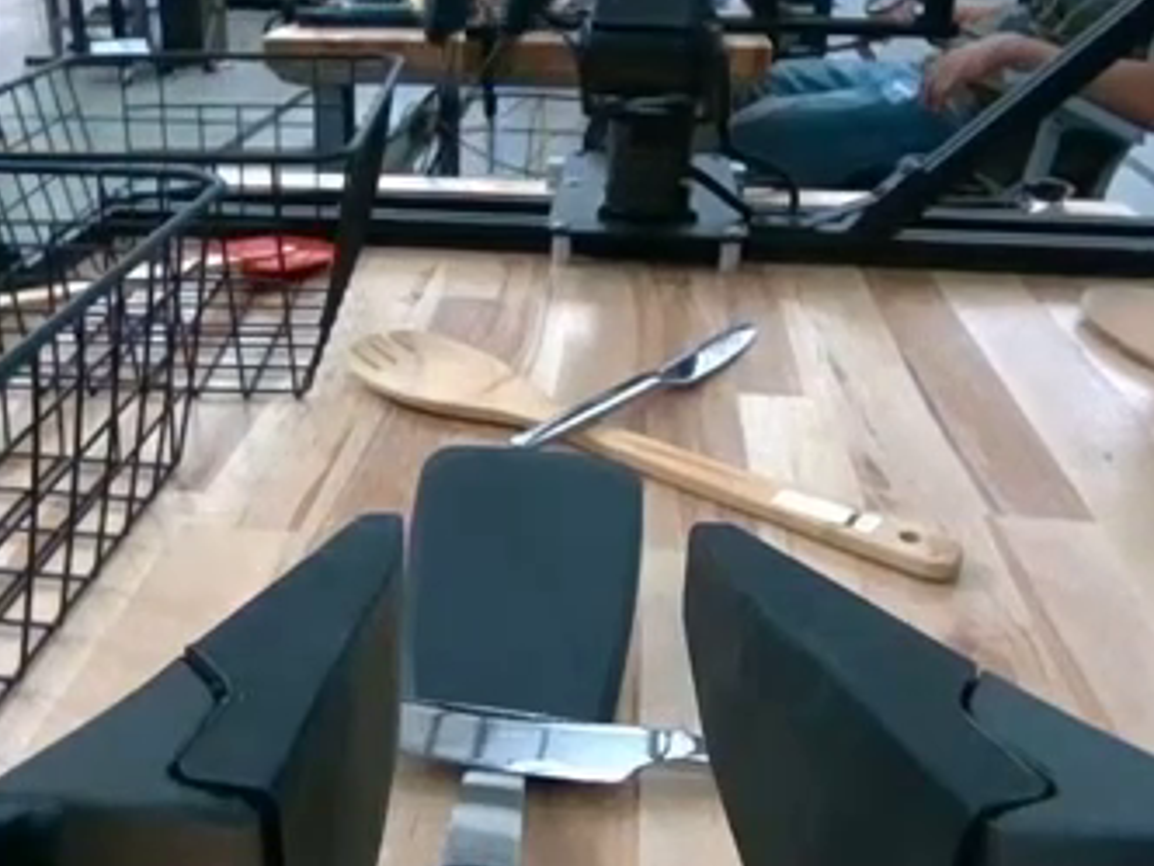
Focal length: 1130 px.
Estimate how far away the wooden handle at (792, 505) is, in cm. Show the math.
Physical size ≈ 14.2 cm
Endpoints: (591, 432), (960, 566)
Size in pixels = √((960 - 591)² + (566 - 432)²) = 393 px
Depth = focal length · physical size / size in pixels = 1130 · 14.2 / 393 = 40.8 cm
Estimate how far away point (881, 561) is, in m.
0.378
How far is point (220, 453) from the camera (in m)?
0.439
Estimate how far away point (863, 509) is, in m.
0.407
